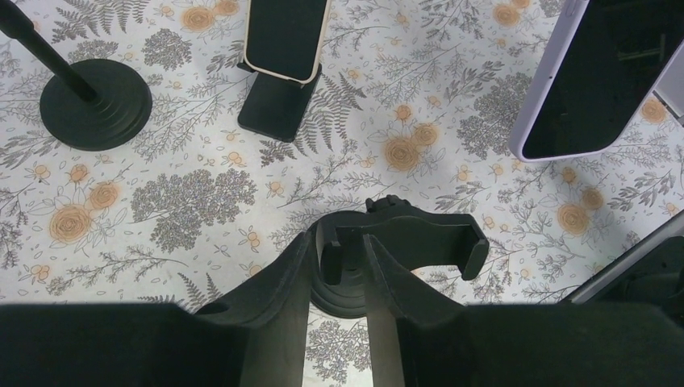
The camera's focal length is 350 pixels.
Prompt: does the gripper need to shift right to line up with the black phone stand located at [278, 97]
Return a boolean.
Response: false

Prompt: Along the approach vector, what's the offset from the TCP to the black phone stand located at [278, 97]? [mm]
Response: around 275 millimetres

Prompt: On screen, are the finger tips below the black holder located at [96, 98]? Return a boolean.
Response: true

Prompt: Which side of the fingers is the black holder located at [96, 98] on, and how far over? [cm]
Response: 27.0 centimetres left

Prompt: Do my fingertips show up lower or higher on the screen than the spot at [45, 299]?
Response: higher

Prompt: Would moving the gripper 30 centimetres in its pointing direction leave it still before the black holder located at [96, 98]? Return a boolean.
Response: false

